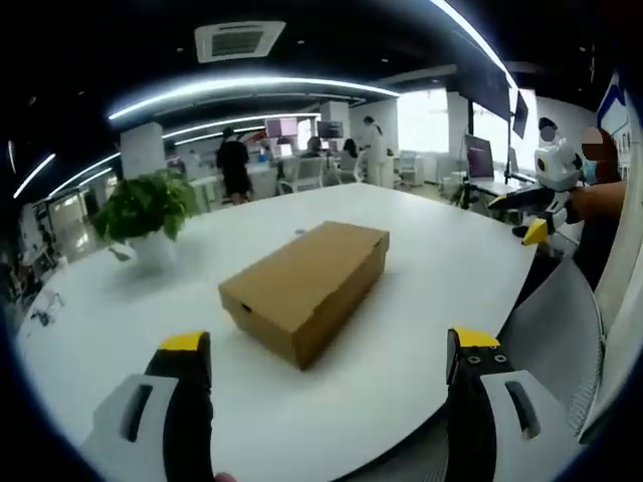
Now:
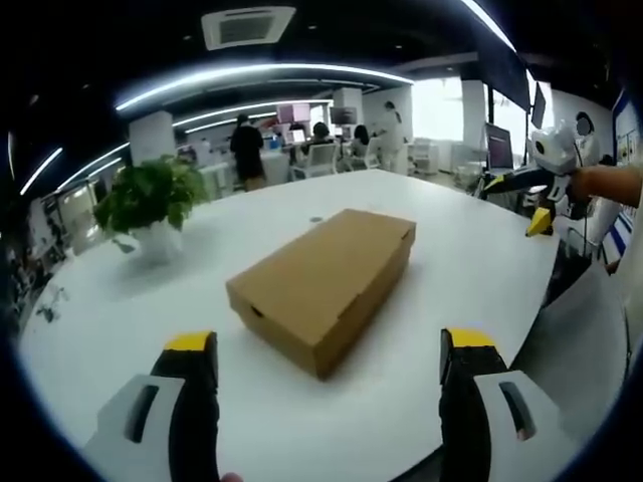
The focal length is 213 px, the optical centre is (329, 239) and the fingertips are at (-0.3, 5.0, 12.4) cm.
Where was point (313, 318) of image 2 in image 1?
[293, 312]
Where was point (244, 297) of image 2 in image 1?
[235, 297]
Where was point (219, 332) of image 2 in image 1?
[212, 332]
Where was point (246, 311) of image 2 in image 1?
[237, 309]
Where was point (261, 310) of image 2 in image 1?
[250, 306]
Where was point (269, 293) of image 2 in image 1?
[257, 292]
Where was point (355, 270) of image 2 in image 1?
[330, 273]
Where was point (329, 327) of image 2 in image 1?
[306, 319]
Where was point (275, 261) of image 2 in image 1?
[263, 266]
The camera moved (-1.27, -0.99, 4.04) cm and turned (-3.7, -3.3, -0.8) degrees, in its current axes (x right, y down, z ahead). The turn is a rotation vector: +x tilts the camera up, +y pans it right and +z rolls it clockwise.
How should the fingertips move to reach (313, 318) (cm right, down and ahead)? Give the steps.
In image 1: (293, 312)
Lens distortion: small
Without the rotation = (293, 312) rotated by (3.7, 3.3, 0.8) degrees = (305, 296)
Shift in y = 296 - 318 = -22 px
Pixels from centre = 296 - 239 = 57 px
Depth = (focal length * move down - pixels from centre * move ahead) / shift = (213 * (-0.99) - 57 * 4.04) / (-22) = (-210.87 - 230.28) / (-22) = -441.15 / (-22) = 20.1 cm
Right of the camera ≈ -1.5 cm
Down from the camera ≈ 7.9 cm
From the fingertips = (right, down, depth) - fingertips = (-1.5, 7.9, 20.1) - (-0.3, 5.0, 12.4) = (-1.2, 2.9, 7.7) cm
Would closing now pinch that exact spot? no
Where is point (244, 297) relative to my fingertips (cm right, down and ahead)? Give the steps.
In image 1: (235, 297)
Lens distortion: too large to triangulate
Depth by eye ≈ 22.7 cm
Right of the camera ≈ -9.9 cm
Down from the camera ≈ 6.8 cm
From the fingertips = (right, down, depth) - fingertips = (-9.9, 6.8, 22.7) - (-0.3, 5.0, 12.4) = (-9.6, 1.8, 10.3) cm
Would closing now pinch that exact spot? no
